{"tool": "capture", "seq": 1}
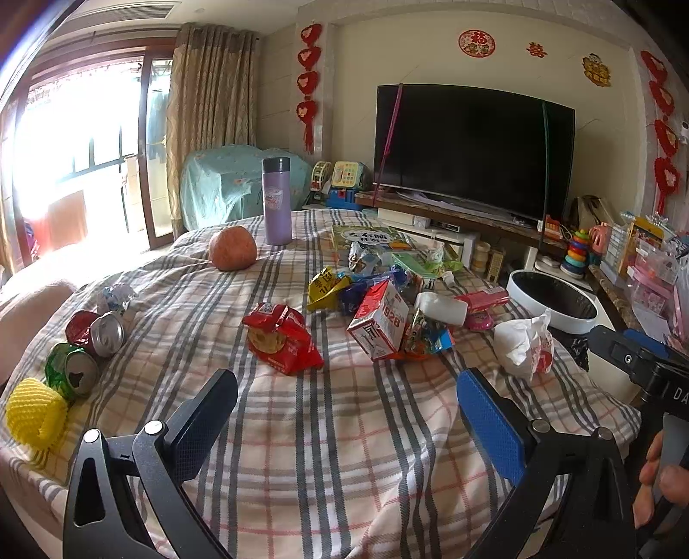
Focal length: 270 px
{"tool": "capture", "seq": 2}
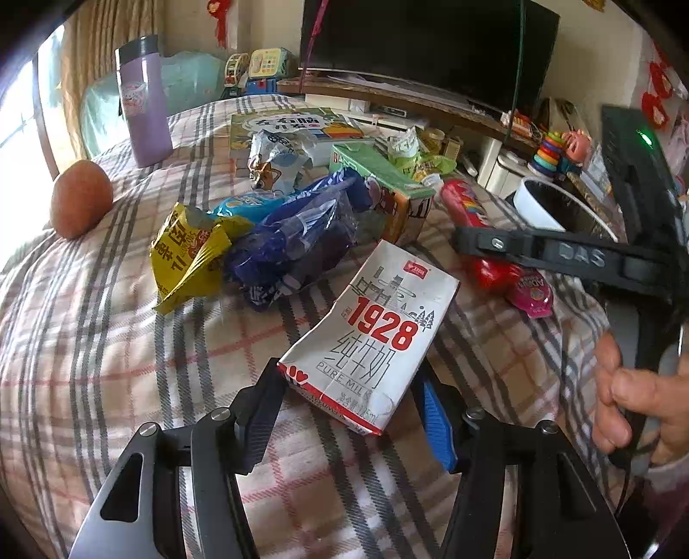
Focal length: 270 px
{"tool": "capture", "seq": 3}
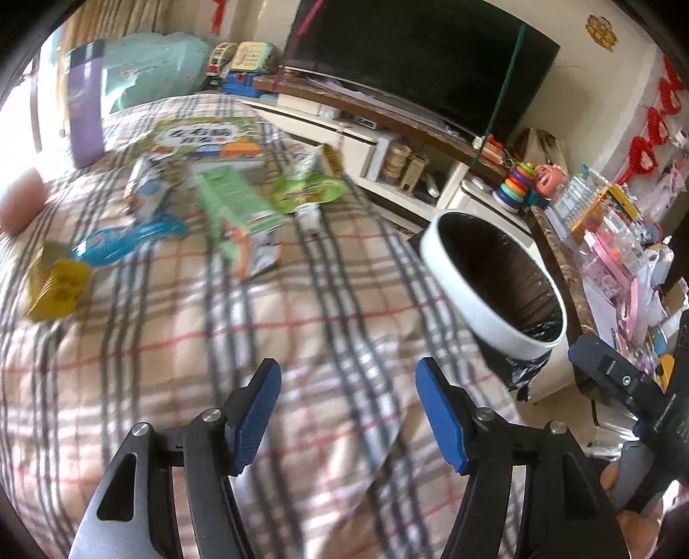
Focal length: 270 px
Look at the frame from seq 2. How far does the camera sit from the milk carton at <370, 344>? 9.9 cm
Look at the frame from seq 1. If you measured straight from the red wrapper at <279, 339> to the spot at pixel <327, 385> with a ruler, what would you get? 6.3 cm
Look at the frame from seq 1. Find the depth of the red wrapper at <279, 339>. 24.5 cm
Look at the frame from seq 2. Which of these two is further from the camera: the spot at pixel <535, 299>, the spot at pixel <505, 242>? the spot at pixel <535, 299>
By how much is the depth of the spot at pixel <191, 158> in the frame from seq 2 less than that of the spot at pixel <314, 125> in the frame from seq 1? 151.1 cm
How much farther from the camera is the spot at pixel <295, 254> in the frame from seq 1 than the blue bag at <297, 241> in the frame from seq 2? 38.7 cm
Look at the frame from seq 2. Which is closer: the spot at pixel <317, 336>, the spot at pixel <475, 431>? the spot at pixel <475, 431>
